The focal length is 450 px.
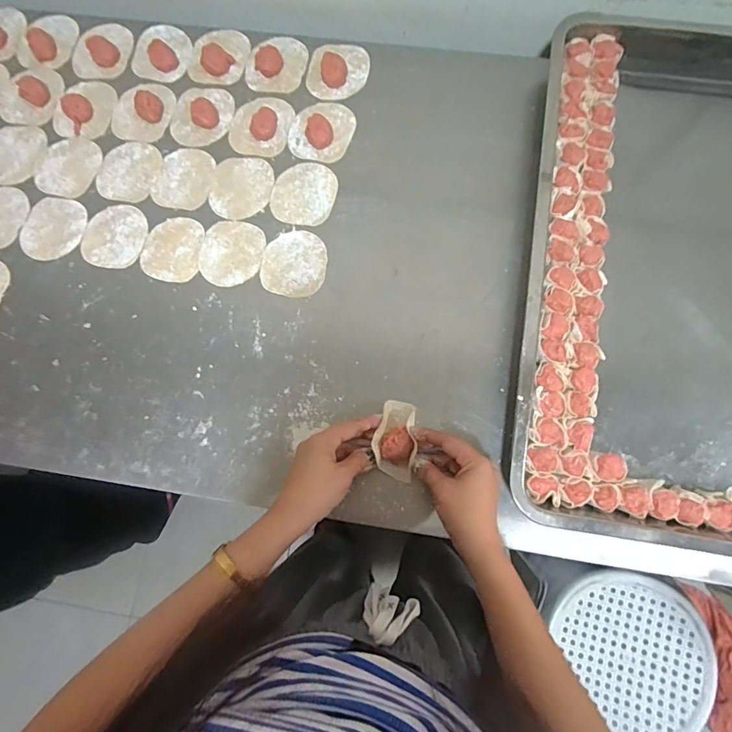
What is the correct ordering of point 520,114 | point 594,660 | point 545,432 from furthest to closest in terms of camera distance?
point 594,660 > point 520,114 > point 545,432

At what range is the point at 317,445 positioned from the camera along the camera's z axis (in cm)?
43.7

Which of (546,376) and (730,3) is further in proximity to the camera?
(730,3)

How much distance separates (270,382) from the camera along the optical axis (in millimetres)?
514

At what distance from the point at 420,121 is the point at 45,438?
596 mm

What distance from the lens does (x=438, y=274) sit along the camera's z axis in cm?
53.7

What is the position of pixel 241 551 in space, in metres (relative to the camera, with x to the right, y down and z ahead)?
(-0.105, 0.157, 0.377)

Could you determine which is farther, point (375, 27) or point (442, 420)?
point (375, 27)

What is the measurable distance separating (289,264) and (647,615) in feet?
2.67

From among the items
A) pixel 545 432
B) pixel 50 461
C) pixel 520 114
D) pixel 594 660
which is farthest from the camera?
pixel 594 660

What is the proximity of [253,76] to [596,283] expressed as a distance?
0.51 m

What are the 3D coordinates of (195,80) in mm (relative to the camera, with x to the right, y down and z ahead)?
(-228, -381, 595)

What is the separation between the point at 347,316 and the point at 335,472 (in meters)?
0.19

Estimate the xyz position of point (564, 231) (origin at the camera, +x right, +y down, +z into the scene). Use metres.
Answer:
(0.224, -0.152, 0.503)

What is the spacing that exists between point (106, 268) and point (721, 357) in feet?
2.42

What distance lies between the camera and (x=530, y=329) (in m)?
0.47

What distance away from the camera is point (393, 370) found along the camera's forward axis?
512 mm

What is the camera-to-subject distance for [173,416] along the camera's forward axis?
51.3 centimetres

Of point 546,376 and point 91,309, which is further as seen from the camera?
point 91,309

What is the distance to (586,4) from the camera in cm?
54.7

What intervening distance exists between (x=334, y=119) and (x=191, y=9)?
0.901ft

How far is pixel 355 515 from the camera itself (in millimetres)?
481

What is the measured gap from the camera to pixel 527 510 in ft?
1.41
